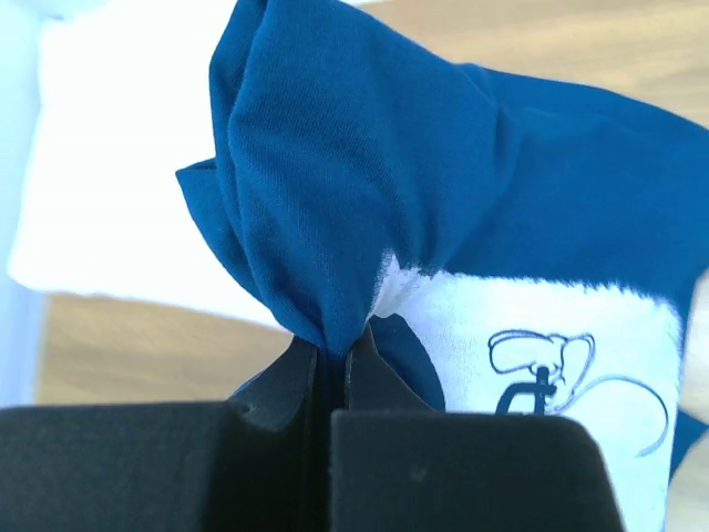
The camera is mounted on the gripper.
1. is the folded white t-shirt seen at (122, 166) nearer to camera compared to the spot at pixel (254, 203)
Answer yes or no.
No
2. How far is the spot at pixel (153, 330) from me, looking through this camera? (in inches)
Roughly 12.2 inches
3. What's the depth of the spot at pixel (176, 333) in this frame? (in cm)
Roughly 30.1 centimeters
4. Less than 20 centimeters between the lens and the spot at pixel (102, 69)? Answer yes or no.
No
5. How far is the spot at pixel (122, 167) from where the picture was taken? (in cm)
Roughly 29.1 centimeters
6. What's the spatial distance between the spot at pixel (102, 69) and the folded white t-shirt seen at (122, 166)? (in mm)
Roughly 80 millimeters
